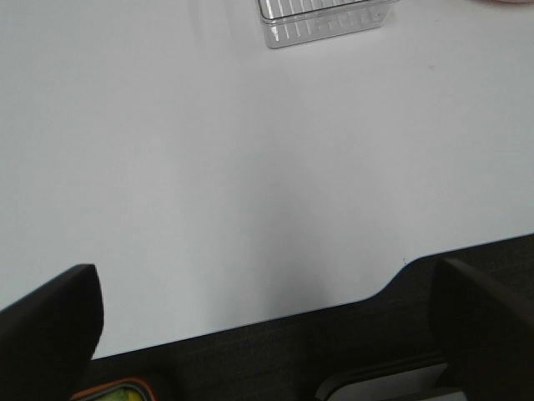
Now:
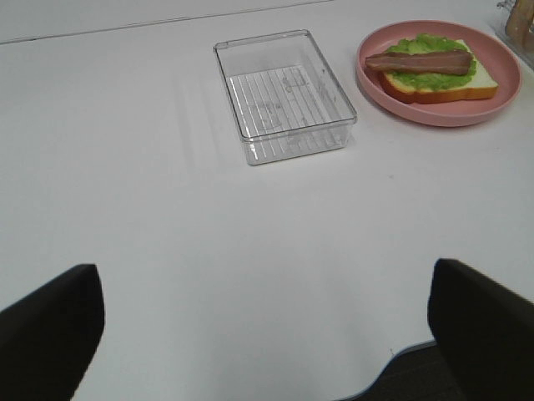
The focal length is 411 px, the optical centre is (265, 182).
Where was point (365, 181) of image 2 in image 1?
[402, 73]
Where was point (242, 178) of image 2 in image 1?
[261, 65]
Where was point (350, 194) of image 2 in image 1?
[382, 89]
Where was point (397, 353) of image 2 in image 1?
[411, 262]
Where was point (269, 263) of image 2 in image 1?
[289, 168]
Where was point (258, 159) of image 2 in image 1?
[279, 41]
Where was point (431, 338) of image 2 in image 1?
[446, 250]
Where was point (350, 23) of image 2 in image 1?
out of view
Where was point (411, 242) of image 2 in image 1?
[442, 149]
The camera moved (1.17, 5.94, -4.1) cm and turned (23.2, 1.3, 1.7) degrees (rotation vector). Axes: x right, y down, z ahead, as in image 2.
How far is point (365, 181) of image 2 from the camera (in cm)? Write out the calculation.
Match in image 1: (402, 73)
Lens distortion: small
Without the rotation = (402, 73) rotated by (-23.2, -1.3, -1.7) degrees = (388, 239)
Disparity in y = 239 - 181 = 58 px
Pixels from centre = 239 - 182 = 57 px
Depth = (focal length * move down - pixels from centre * move ahead) / disparity = (411 * 5.94 - 57 * (-4.1)) / 58 = (2441.34 - (-233.7)) / 58 = 2675.04 / 58 = 46.1 cm
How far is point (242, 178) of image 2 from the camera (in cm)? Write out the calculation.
Match in image 1: (261, 65)
Lens distortion: small
Without the rotation = (261, 65) rotated by (-23.2, -1.3, -1.7) degrees = (251, 235)
Disparity in y = 235 - 178 = 57 px
Pixels from centre = 235 - 182 = 53 px
Depth = (focal length * move down - pixels from centre * move ahead) / disparity = (411 * 5.94 - 53 * (-4.1)) / 57 = (2441.34 - (-217.3)) / 57 = 2658.64 / 57 = 46.6 cm
